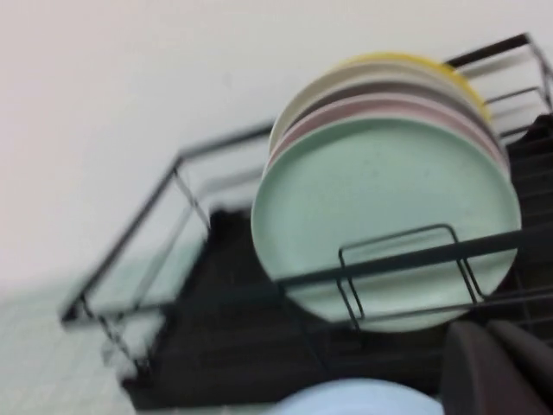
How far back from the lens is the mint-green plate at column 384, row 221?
16.2 inches

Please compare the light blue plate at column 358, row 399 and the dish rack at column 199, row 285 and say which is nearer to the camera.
The light blue plate

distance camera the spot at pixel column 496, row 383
3.4 inches

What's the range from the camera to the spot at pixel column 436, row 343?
15.9 inches

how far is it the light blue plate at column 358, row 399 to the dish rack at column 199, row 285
10.6 inches

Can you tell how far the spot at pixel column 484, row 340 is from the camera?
4.0 inches

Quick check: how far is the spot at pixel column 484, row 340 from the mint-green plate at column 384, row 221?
12.4 inches

